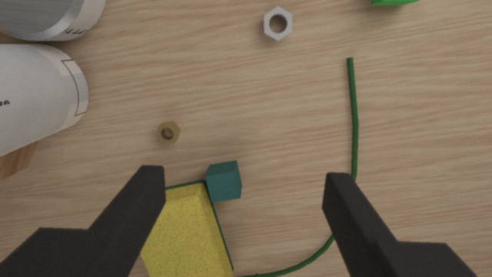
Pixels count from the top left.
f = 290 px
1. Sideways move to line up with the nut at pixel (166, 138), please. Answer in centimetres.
left: 6.5 centimetres
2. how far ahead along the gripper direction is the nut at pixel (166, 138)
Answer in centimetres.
8.8 centimetres
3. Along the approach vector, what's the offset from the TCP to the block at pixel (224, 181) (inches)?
2.6 inches
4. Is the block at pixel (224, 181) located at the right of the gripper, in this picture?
no
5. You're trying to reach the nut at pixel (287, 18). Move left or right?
right
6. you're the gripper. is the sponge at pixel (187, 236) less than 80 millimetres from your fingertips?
no
